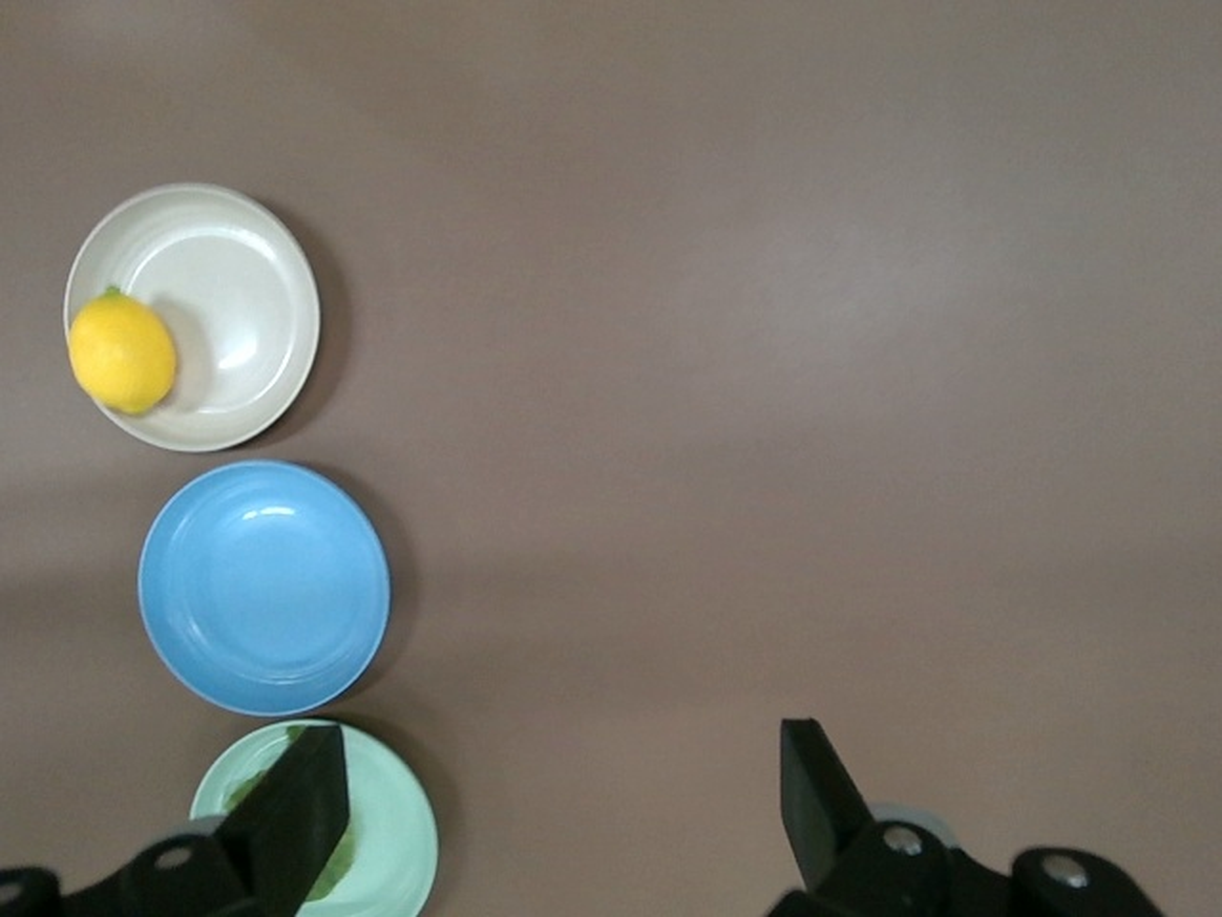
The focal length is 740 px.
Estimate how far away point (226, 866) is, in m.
0.102
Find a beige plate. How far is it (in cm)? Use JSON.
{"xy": [237, 289], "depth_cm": 49.5}
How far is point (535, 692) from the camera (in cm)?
52.5
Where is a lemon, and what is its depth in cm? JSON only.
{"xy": [121, 354], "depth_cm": 46.7}
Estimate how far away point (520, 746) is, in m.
0.529
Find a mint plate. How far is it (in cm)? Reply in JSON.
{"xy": [398, 841], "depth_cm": 52.9}
